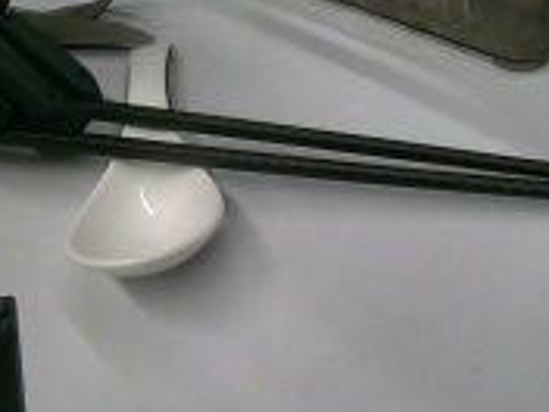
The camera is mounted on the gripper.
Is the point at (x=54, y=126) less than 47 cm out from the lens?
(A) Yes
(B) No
(A) Yes
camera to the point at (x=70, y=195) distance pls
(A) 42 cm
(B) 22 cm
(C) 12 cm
(B) 22 cm
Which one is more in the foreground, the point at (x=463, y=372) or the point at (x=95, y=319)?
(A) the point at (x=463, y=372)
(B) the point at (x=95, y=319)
(A) the point at (x=463, y=372)
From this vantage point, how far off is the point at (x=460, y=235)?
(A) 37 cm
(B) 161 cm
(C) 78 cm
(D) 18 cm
(D) 18 cm
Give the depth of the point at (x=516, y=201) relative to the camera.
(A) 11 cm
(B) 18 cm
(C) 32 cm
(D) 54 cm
(B) 18 cm
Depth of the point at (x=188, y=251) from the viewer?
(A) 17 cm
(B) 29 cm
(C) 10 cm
(A) 17 cm
